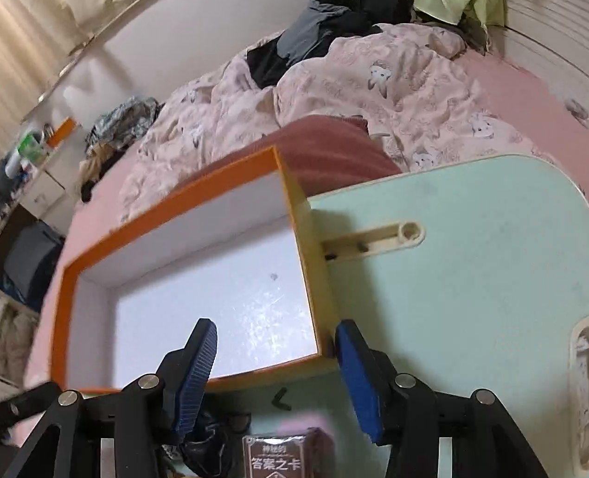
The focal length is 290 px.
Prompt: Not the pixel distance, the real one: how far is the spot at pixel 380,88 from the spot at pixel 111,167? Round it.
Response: 1.23 metres.

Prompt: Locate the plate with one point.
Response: The camera can't see the plate from here.

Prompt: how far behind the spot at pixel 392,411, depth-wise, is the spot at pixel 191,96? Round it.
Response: 0.79 metres.

